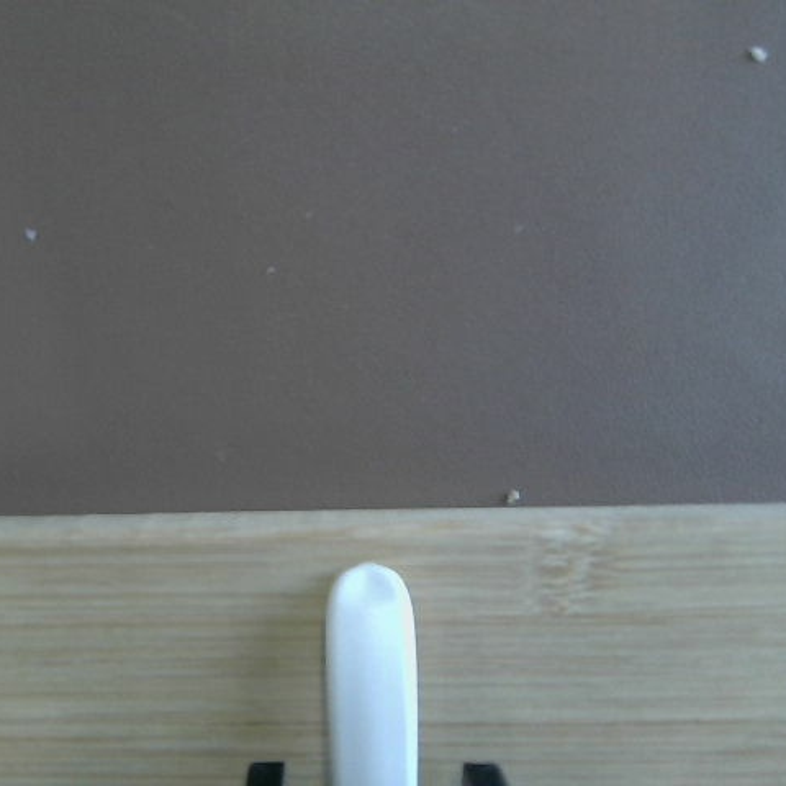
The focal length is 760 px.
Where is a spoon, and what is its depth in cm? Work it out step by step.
Location: (369, 670)
Endpoints: (326, 673), (416, 673)
Span in pixels = 416 − 326 = 90 px
Actual span ≈ 1.7 cm
Distance = focal length × actual span ÷ span in pixels = 760 × 1.7 ÷ 90 = 14.4 cm
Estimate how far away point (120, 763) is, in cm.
16.0
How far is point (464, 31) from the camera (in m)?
0.170
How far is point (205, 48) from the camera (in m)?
0.172
